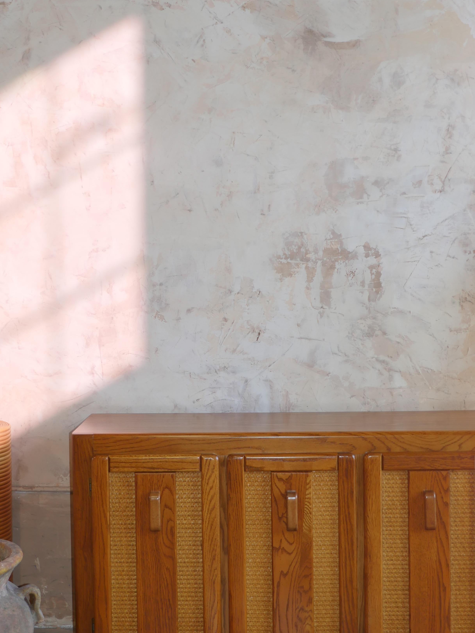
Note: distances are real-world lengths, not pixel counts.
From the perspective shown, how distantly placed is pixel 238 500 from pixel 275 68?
1.65m

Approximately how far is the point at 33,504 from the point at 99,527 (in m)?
0.64

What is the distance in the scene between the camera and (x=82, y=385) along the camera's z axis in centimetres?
316

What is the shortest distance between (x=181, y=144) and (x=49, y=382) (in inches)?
42.7

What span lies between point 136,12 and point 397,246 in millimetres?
1382

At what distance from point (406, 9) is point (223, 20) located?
0.71 meters

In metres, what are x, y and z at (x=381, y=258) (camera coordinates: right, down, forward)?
(0.56, -0.23, 3.13)

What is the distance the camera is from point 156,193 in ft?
10.2

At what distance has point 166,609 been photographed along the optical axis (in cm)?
267

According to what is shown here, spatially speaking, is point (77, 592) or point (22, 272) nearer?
point (77, 592)

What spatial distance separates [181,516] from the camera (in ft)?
8.79

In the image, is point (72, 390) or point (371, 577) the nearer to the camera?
point (371, 577)

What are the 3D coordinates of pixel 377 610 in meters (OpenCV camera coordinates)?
(0.46, 0.97, 2.68)

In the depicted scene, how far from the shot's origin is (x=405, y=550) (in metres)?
2.69

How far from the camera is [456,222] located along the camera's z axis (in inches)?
123

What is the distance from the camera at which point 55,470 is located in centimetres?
319

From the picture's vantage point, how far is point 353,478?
2669 millimetres

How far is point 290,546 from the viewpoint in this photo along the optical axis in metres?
2.67

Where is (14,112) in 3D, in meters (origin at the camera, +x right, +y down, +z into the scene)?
(-0.89, -0.82, 3.11)

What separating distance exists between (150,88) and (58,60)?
15.2 inches
